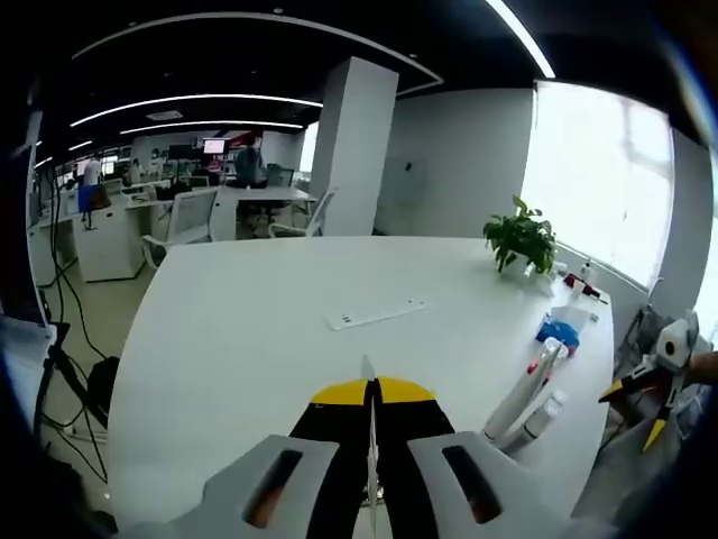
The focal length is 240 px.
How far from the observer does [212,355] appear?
13.00 inches

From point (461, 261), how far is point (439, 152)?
2474 millimetres

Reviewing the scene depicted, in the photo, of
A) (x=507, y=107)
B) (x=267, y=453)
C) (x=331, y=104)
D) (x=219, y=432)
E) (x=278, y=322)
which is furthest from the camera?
(x=331, y=104)

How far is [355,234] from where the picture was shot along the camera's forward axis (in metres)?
3.19

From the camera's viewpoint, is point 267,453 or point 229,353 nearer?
point 267,453

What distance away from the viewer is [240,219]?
11.057ft

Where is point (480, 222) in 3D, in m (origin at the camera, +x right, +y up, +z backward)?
(1.384, 0.547, -2.533)

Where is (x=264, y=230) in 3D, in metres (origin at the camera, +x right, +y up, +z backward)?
(-1.453, 0.561, -3.233)

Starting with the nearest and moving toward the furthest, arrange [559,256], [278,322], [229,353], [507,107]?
[229,353], [278,322], [559,256], [507,107]

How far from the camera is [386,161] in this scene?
12.205 feet

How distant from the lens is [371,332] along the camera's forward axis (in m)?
0.48

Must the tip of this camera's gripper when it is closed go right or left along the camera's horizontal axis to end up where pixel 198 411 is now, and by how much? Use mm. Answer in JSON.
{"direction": "left", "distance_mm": 228}

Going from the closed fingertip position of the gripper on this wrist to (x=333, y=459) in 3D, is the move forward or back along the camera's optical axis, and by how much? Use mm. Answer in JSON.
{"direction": "back", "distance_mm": 75}

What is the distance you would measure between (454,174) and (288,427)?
3132mm

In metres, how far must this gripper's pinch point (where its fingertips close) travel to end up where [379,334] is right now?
0.36

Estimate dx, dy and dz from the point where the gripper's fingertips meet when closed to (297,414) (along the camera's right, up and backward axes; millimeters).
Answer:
(-88, -150, -149)

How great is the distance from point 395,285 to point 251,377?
486 millimetres

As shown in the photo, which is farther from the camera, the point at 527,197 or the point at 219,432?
the point at 527,197

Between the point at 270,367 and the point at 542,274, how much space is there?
114.7 centimetres

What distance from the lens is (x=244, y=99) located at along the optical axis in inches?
145.25

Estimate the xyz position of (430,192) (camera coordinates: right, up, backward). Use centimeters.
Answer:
(92.6, 106.4, -309.8)

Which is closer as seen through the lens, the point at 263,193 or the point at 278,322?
the point at 278,322

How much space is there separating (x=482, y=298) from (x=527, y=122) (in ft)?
8.14

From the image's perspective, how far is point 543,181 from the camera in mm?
1844

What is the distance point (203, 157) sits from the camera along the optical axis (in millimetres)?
3508

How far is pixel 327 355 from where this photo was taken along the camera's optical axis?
39.7 cm

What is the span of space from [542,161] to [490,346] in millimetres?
2472
